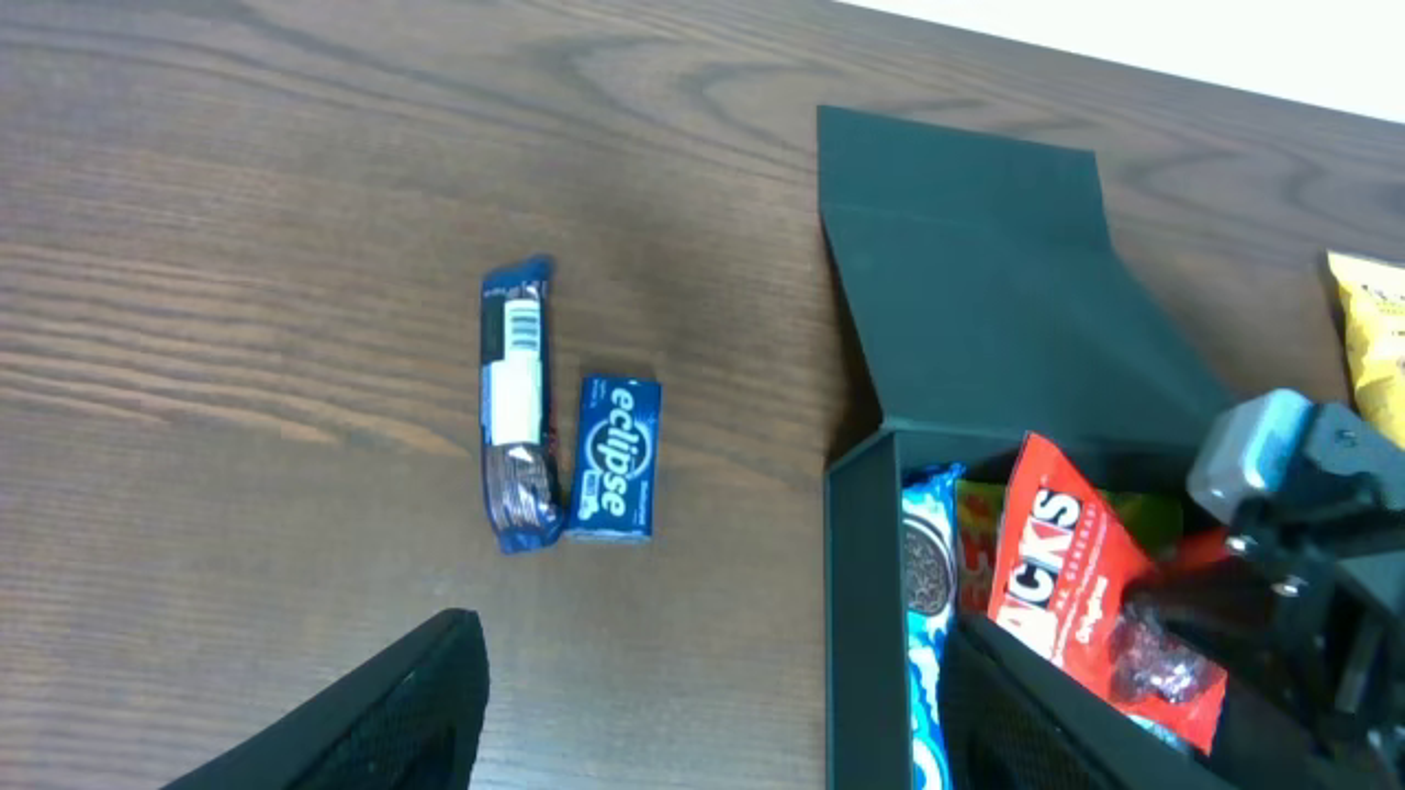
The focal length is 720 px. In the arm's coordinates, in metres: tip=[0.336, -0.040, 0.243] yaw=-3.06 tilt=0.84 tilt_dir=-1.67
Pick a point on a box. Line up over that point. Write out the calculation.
Box: pixel (1013, 339)
Spot straight below the gripper: (594, 660)
Gap right in the image ~ 0.200 m
Gap up in the image ~ 0.158 m
Image right, in the arm's axes = (cos(yaw), sin(yaw)) = (cos(-3.06), sin(-3.06)) = (-0.997, -0.082)
Image up, in the arm's axes = (-sin(yaw), cos(yaw)) = (0.082, -0.997)
Move = gap right * image right + gap up * image up = 0.200 * (-0.997, -0.082) + 0.158 * (0.082, -0.997) = (-0.186, -0.174) m
Target = tip + move = (0.336, -0.040) + (-0.186, -0.174) = (0.150, -0.214) m
Length of the move = sqrt((-0.186)**2 + (-0.174)**2) = 0.255 m
Lined up already (within 0.02 m)? 0.255 >= 0.02, so no
